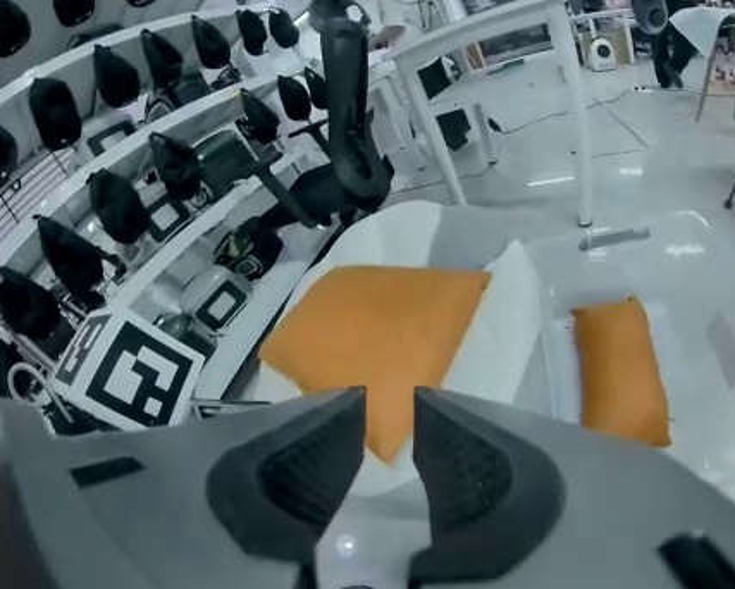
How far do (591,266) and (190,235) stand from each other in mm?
1257

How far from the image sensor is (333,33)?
20.58 inches

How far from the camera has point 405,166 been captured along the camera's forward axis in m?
2.094

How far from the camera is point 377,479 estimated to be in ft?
1.401

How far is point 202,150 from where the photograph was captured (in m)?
0.957

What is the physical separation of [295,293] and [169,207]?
671mm

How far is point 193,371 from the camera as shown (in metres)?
0.154

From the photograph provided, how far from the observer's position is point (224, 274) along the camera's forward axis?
1.180 meters

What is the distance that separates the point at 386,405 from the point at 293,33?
1792mm

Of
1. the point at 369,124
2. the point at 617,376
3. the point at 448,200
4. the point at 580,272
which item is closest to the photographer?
the point at 617,376

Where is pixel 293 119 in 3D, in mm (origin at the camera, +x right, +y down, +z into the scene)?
(-419, -927, 1201)

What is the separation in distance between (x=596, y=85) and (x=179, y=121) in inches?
137.01

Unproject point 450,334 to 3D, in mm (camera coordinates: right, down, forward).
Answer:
(149, 76, 460)

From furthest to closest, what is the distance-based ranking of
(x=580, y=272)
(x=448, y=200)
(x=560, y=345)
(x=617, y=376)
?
(x=448, y=200) > (x=560, y=345) > (x=580, y=272) > (x=617, y=376)

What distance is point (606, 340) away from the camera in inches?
17.51

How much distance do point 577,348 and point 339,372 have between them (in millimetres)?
591

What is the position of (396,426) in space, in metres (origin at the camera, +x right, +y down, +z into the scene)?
(0.041, 0.201, 0.378)

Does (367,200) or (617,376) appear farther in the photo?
(367,200)

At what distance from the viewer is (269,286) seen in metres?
1.310

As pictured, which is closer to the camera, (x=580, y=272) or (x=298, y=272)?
(x=580, y=272)

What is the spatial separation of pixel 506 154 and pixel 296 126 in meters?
1.336

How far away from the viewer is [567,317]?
0.618m

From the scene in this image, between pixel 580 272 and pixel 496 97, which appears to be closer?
pixel 580 272
